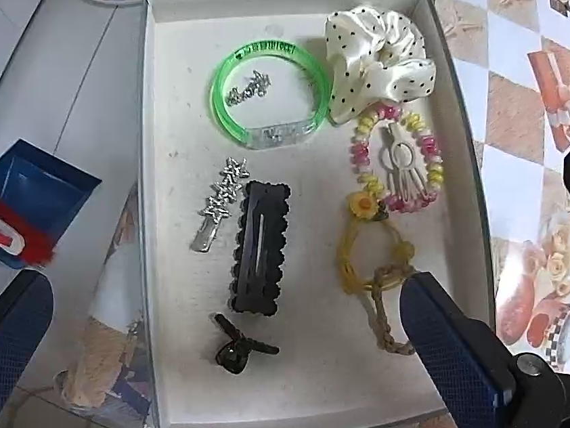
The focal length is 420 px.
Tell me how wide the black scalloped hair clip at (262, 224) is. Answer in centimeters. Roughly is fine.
I'd say 3 cm.
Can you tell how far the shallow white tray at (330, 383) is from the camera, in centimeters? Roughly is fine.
I'd say 23 cm.
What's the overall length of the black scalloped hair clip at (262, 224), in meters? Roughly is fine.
It's 0.08 m long.
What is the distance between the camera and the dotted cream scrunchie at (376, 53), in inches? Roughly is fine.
It's roughly 10 in from the lens.
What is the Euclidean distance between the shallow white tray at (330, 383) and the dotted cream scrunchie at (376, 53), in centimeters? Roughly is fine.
21 cm
